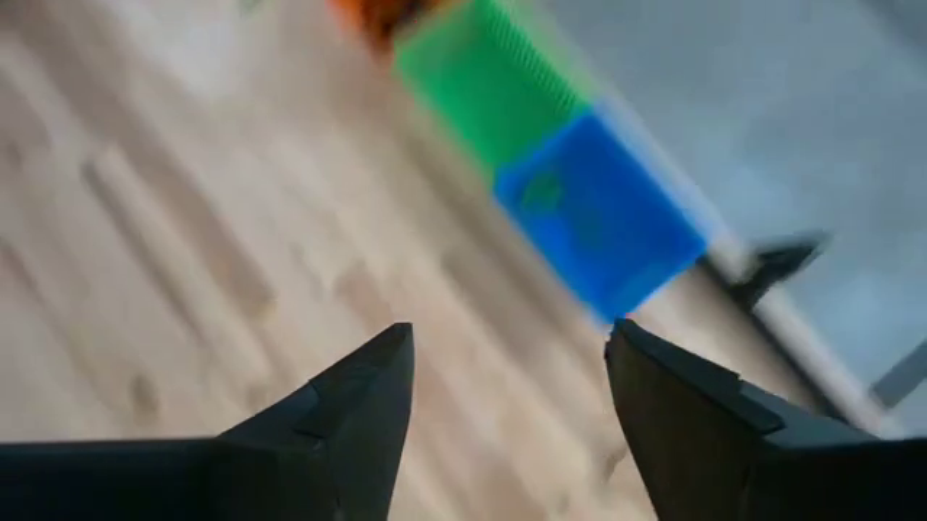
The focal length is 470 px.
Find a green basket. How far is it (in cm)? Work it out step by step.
Pixel: (474, 70)
Edge pixels: (440, 117), (530, 42)
Size in pixels = sqrt((530 - 440)**2 + (117 - 42)**2) = 117 px
Actual size ~ 10.6 cm
Depth = focal length * actual size / size in pixels = 470 * 10.6 / 117 = 42.6 cm
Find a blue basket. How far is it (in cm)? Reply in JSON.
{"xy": [597, 216], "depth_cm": 43.7}
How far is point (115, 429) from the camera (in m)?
0.426
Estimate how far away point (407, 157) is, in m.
0.454
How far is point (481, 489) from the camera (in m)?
0.416
